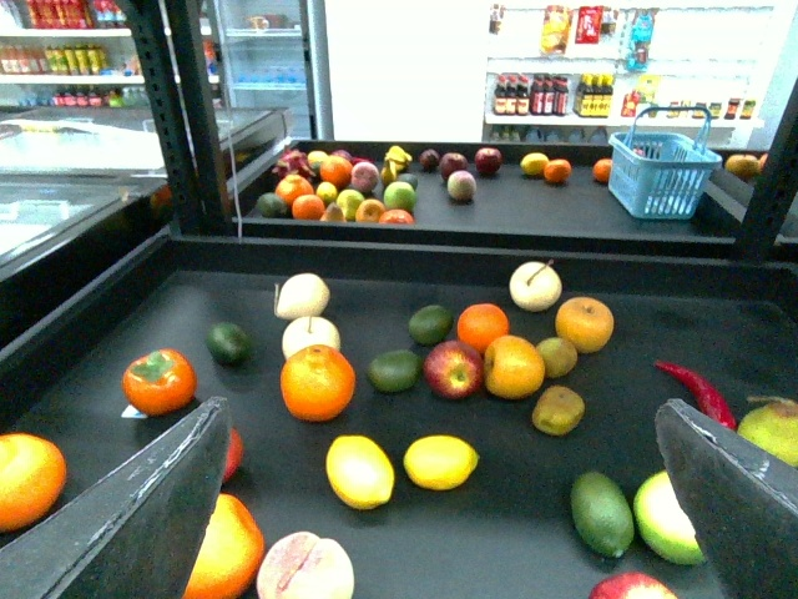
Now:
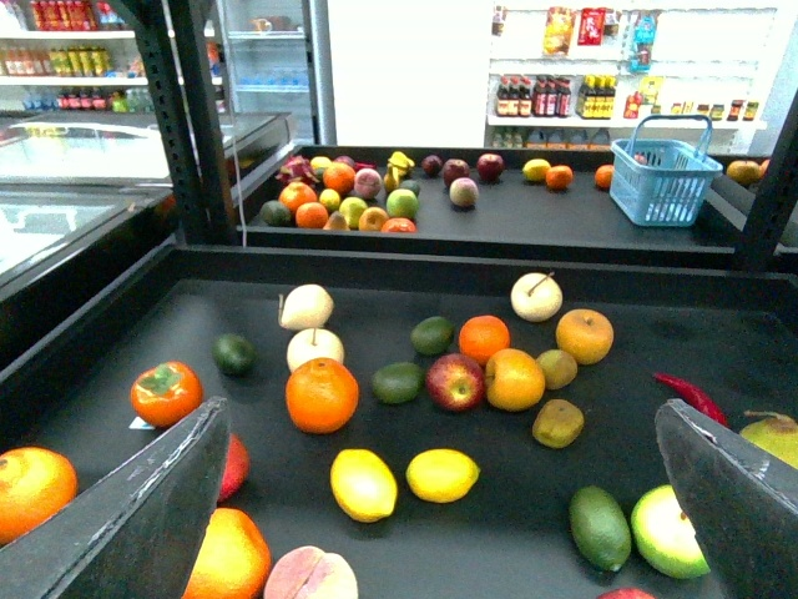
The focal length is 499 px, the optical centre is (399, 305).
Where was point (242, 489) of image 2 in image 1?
[235, 476]
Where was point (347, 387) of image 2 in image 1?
[343, 374]
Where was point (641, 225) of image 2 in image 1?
[640, 217]
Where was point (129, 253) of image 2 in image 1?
[122, 243]
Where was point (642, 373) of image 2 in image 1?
[643, 361]
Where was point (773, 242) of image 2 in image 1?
[773, 232]
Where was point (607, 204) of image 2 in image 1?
[606, 197]
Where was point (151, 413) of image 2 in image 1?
[143, 401]
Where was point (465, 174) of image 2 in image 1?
[463, 167]
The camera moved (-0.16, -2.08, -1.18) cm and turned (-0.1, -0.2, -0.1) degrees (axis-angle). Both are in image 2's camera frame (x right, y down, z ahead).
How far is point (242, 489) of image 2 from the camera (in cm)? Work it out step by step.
In image 1: (235, 476)
Lens distortion: small
Corrected for the turn = (235, 476) rotated by (0.1, 0.2, 0.1) degrees = (237, 475)
Disparity in y = 475 − 489 = -14 px
Pixels from centre = 475 − 305 = 170 px
Depth = (focal length × move down − pixels from centre × move ahead) / disparity = (499 × (-2.08) − 170 × (-1.18)) / (-14) = (-1037.92 − (-200.6)) / (-14) = -837.32 / (-14) = 59.8 cm
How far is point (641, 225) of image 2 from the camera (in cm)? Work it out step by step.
In image 1: (640, 217)
Lens distortion: small
Corrected for the turn = (640, 217) rotated by (0.1, 0.2, 0.1) degrees = (642, 216)
Disparity in y = 216 − 225 = -9 px, too small to triangulate
Estimated depth ≈ 141.3 cm
